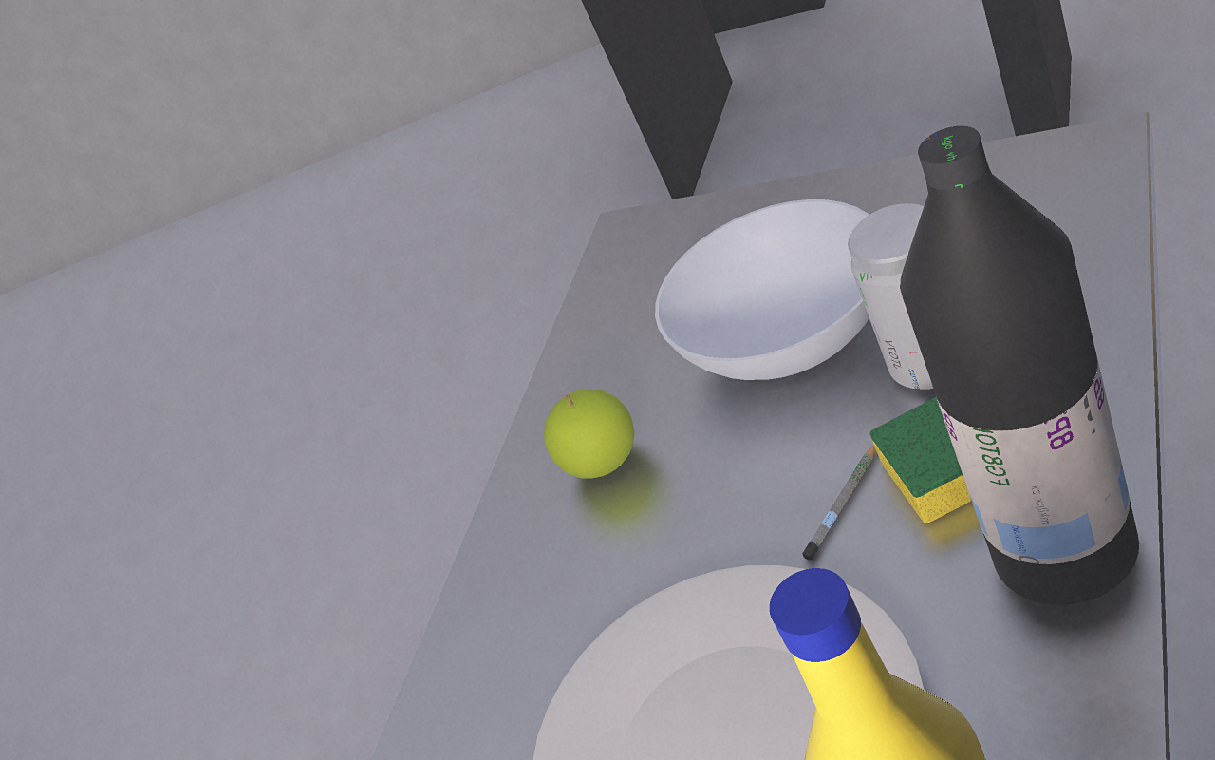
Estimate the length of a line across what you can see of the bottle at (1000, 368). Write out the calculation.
Actual size ≈ 8.4 cm
Opposite edges: (933, 384), (1093, 346)
Size in pixels = sqrt((1093 - 933)^2 + (384 - 346)^2) = 164 px
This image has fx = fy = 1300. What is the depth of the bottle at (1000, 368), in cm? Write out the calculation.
Distance = focal length * actual size / size in pixels = 1300 * 8.4 / 164 = 66.6 cm
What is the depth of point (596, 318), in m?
1.20
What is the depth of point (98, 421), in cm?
273.4
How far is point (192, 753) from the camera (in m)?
1.89
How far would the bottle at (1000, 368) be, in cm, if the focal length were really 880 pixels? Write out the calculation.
Distance = focal length * actual size / size in pixels = 880 * 8.4 / 164 = 45.1 cm
